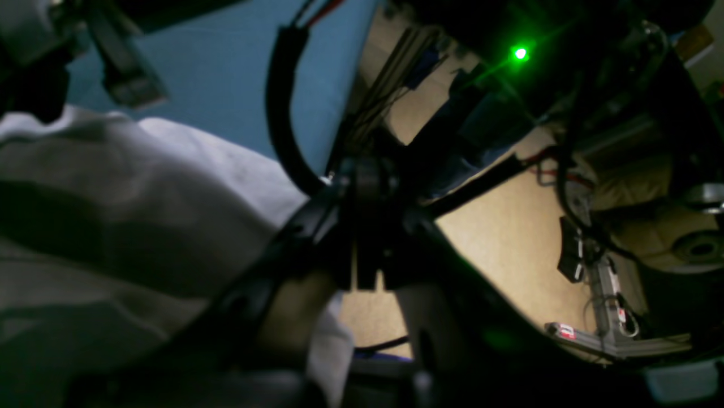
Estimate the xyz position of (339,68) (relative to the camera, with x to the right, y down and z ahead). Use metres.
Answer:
(-0.029, -0.141, 0.313)

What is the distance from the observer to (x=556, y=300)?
143.3 cm

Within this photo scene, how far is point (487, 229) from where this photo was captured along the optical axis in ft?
4.674

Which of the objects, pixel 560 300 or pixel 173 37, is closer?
pixel 173 37

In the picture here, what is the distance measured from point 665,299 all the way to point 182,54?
245.3 centimetres

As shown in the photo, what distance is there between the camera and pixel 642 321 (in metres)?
1.533

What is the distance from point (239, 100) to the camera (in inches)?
9.81

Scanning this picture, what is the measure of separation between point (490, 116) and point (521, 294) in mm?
870

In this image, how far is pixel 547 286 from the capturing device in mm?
1450

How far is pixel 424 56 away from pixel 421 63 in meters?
0.019

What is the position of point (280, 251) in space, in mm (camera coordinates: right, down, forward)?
(-22, 11, 77)

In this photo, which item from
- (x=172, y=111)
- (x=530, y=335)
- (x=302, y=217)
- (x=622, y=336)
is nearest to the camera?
(x=530, y=335)

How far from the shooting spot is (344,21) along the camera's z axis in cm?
34.2

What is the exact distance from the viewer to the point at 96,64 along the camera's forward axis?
0.214m

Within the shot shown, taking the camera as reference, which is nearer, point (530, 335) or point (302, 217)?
point (530, 335)

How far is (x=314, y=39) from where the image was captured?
1.026 feet

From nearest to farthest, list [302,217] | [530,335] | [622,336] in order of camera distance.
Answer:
[530,335] < [302,217] < [622,336]

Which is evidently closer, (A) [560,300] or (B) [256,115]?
(B) [256,115]

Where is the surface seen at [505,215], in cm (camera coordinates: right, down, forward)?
(68.2, 4.1, 151.9)

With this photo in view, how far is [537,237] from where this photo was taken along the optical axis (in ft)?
5.113

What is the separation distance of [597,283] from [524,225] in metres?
0.493

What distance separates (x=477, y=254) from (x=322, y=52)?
3.957 feet

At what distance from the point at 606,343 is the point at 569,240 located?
0.516 metres
